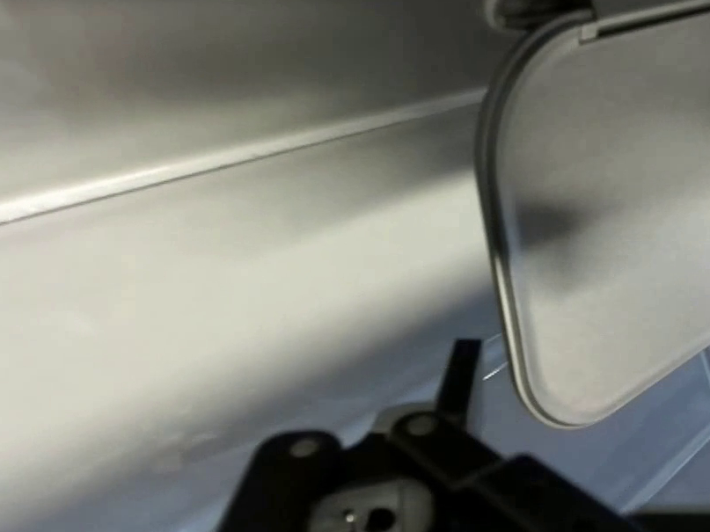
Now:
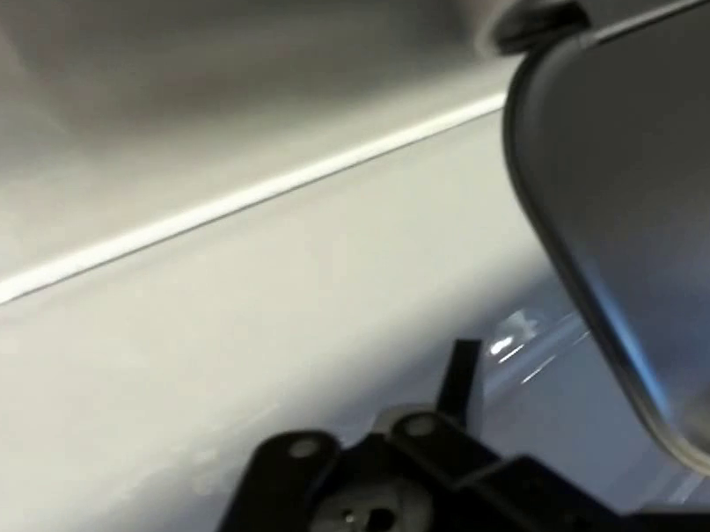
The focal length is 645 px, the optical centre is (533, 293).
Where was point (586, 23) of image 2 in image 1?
[589, 10]
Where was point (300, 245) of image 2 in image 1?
[276, 213]
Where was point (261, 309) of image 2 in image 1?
[229, 273]
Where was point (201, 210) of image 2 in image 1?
[176, 165]
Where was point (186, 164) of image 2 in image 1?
[165, 117]
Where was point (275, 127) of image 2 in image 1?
[262, 91]
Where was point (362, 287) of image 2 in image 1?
[336, 262]
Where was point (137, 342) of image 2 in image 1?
[95, 293]
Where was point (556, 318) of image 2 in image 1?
hidden
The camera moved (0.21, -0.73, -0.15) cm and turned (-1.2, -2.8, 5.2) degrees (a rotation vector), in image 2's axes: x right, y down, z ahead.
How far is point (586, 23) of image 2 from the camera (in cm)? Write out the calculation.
In image 1: (589, 10)
Lens distortion: small
Without the rotation = (589, 10) rotated by (1.2, 2.8, -5.2) degrees = (595, -13)
Parallax in y = -13 − 23 = -36 px
Pixels from centre = -13 − 293 = -306 px
Depth = (focal length × move down − pixels from centre × move ahead) ÷ parallax = (645 × (-0.73) − (-306) × (-0.15)) ÷ (-36) = (-470.85 − 45.9) ÷ (-36) = -516.75 ÷ (-36) = 14.4 cm
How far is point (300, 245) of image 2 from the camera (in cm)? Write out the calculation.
In image 1: (276, 213)
Lens distortion: small
Without the rotation = (276, 213) rotated by (1.2, 2.8, -5.2) degrees = (305, 223)
Parallax in y = 223 − 245 = -22 px
Pixels from centre = 223 − 293 = -70 px
Depth = (focal length × move down − pixels from centre × move ahead) ÷ parallax = (645 × (-0.73) − (-70) × (-0.15)) ÷ (-22) = (-470.85 − 10.5) ÷ (-22) = -481.35 ÷ (-22) = 21.9 cm
